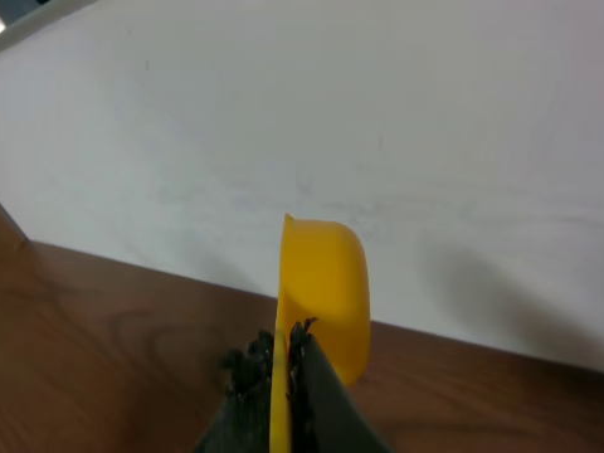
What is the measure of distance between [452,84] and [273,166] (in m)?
0.164

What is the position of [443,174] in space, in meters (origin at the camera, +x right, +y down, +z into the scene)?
(0.097, -0.036, 0.288)

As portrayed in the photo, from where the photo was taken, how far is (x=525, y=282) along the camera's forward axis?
1.015 feet

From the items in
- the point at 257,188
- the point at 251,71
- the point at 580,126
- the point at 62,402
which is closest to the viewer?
the point at 580,126

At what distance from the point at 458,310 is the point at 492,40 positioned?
218mm

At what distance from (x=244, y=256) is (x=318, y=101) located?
227 mm

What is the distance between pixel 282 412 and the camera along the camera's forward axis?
66mm

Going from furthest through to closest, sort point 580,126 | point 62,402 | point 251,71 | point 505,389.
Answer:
point 62,402 > point 505,389 > point 251,71 > point 580,126

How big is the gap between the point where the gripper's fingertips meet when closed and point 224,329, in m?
0.403

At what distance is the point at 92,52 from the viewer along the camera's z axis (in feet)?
1.295

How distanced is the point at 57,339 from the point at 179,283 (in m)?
0.191

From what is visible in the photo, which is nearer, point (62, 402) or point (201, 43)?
point (201, 43)

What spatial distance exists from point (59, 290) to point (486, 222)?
66.5cm

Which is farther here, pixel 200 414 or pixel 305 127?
pixel 200 414

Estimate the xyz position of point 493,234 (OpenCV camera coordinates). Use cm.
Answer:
(13.5, 0.6, 29.8)

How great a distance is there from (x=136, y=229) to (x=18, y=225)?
49.3 cm

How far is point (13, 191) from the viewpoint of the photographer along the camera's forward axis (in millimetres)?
757

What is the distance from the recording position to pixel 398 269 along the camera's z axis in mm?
365

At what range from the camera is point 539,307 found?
0.317 meters

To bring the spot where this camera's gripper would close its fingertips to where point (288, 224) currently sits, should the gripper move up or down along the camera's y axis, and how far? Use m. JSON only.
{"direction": "up", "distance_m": 0.035}

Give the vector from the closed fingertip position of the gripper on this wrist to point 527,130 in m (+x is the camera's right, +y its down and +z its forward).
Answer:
(0.138, -0.090, 0.151)

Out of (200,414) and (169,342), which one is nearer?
(200,414)

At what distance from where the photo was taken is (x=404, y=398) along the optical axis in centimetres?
35.1

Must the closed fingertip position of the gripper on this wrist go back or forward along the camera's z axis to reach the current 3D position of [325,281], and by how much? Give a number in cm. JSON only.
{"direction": "forward", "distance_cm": 2.9}

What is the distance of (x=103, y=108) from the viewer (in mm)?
441

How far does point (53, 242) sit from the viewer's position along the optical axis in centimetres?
81.0

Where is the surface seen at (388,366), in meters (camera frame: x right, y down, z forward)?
(0.078, 0.128, 0.380)
